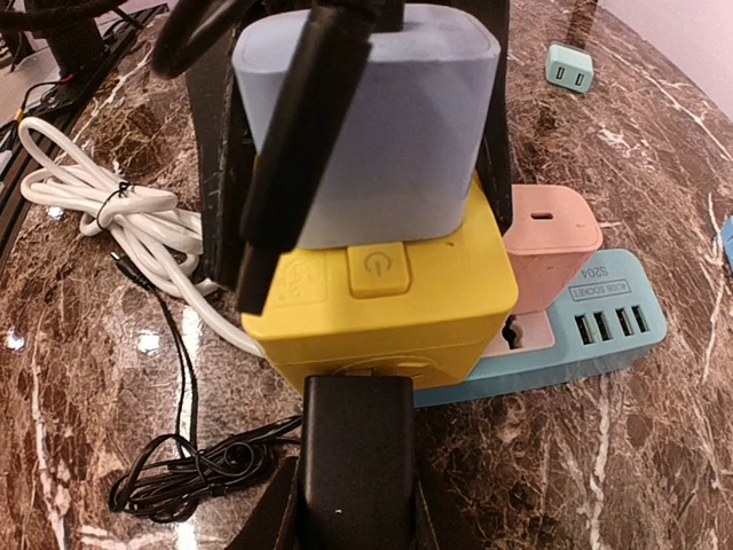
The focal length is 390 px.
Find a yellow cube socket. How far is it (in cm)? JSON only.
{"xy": [416, 309], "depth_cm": 7.7}
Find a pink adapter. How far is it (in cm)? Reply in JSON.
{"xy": [553, 235], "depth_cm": 10.9}
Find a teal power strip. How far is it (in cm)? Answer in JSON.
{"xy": [607, 320], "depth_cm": 14.0}
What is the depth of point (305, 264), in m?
0.083
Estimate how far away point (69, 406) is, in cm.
15.3
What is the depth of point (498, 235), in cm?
8.4
